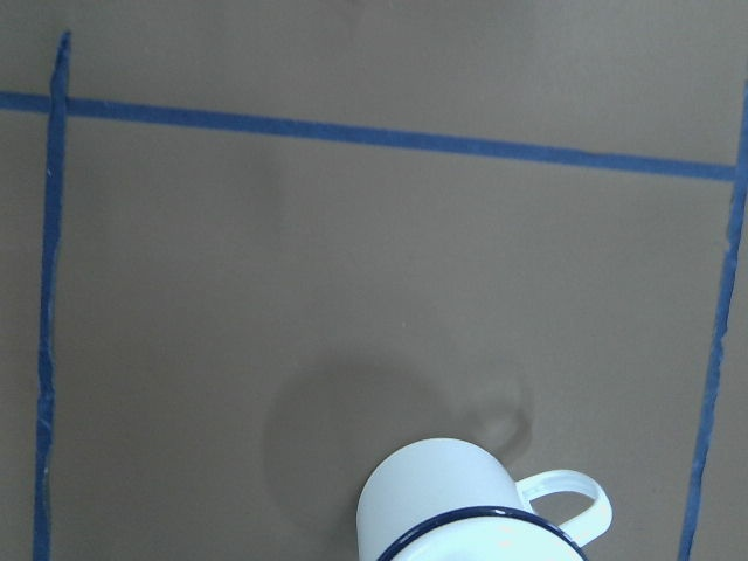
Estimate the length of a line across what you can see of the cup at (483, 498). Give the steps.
Real size ≈ 13.4 cm
Edge pixels: (359, 500), (606, 498)
Size in pixels = √((606 - 359)² + (500 - 498)²) = 247 px
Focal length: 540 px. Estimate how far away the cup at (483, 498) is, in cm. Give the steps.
Depth = focal length · real size / size in pixels = 540 · 13.4 / 247 = 29.3 cm
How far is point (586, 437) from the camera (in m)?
0.337
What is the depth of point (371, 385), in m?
0.323
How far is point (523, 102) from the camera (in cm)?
31.4
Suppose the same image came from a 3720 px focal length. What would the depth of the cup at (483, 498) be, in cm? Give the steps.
Depth = focal length · real size / size in pixels = 3720 · 13.4 / 247 = 201.8 cm
